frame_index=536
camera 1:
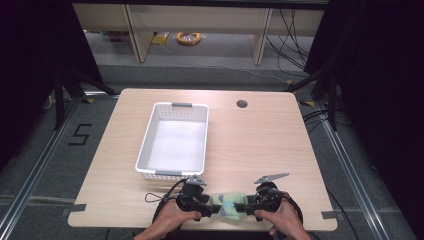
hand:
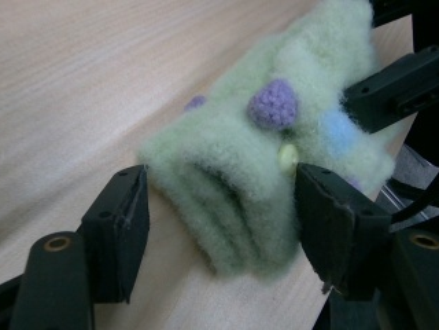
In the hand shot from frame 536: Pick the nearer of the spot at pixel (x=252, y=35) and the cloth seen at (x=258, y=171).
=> cloth seen at (x=258, y=171)
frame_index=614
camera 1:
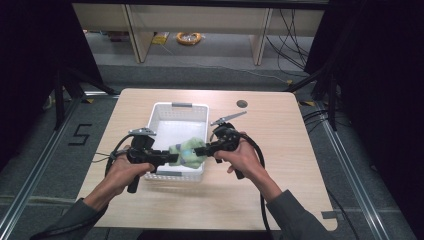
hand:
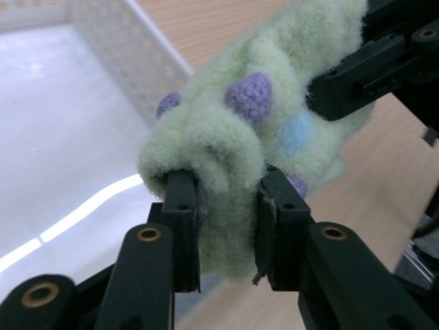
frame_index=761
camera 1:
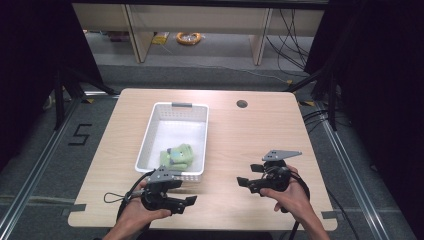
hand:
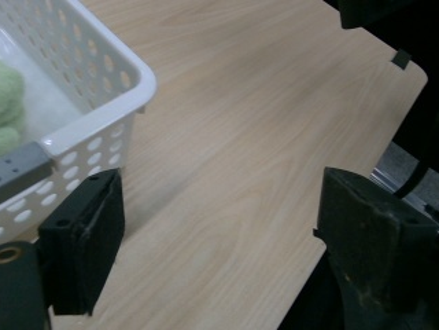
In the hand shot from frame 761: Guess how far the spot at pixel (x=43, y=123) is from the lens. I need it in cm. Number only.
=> 21
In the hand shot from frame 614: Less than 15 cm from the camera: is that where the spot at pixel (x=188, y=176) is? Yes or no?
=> yes
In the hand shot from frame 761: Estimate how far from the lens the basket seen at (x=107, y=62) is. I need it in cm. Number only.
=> 16
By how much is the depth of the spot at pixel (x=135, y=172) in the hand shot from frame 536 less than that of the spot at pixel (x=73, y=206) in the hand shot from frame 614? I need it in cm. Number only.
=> 13
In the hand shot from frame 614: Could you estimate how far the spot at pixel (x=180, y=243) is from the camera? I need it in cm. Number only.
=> 7
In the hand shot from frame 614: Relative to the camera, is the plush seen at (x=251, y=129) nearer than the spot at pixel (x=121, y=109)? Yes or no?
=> yes
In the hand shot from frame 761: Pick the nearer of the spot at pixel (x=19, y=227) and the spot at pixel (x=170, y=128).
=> spot at pixel (x=19, y=227)
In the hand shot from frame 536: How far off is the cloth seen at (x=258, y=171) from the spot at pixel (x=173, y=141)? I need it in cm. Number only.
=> 4
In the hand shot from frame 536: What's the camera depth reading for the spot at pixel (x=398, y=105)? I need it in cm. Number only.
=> 12
